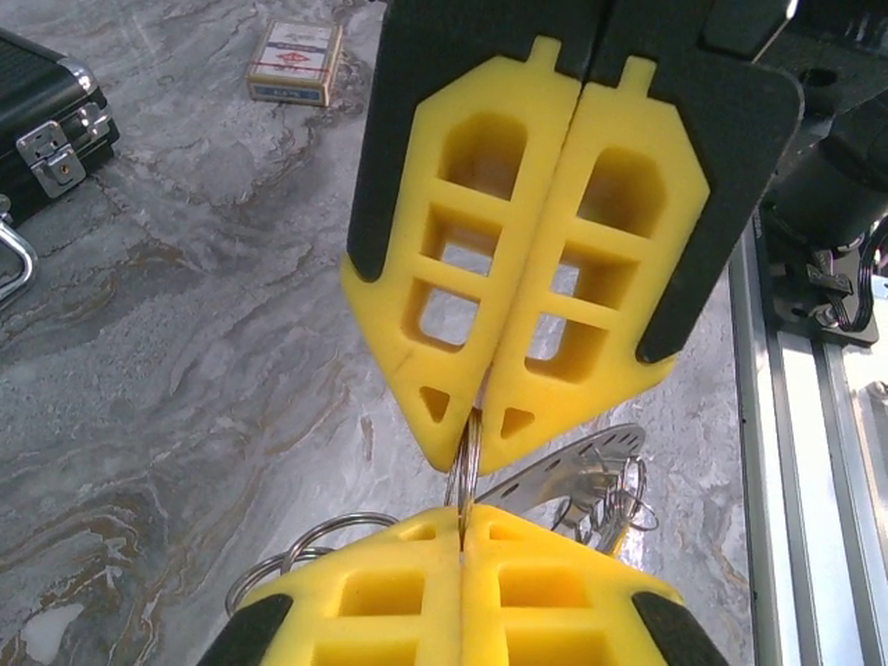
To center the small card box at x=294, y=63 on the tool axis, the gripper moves 125 mm to the left and 80 mm up.
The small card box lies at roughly 413 mm from the camera.
